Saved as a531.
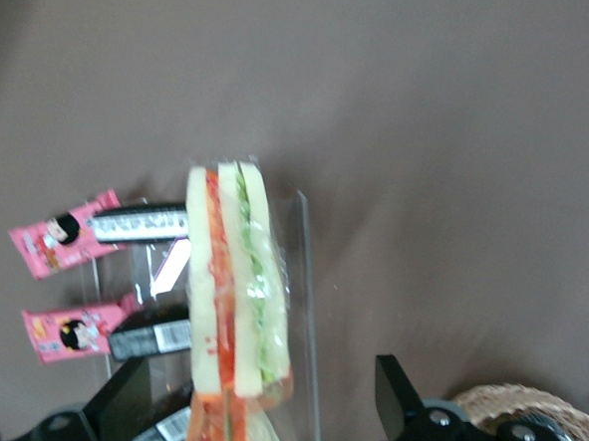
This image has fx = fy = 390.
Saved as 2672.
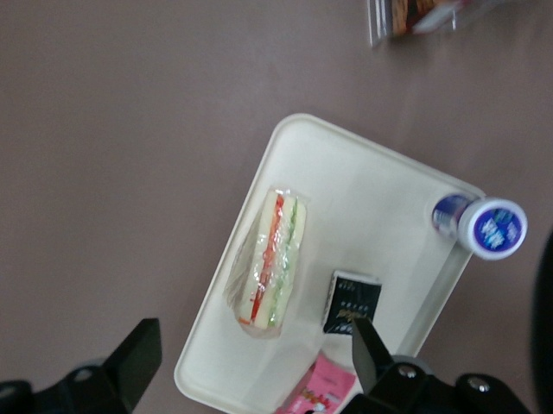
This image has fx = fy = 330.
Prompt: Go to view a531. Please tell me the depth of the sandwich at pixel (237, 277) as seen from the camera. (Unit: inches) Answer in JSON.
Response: {"answer_in": 8.3}

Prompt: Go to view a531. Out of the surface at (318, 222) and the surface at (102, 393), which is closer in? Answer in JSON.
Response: {"answer": "surface at (102, 393)"}

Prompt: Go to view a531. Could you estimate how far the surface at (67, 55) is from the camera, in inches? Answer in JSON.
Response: {"answer_in": 16.2}

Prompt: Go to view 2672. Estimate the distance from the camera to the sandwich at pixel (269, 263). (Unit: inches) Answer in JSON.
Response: {"answer_in": 13.0}

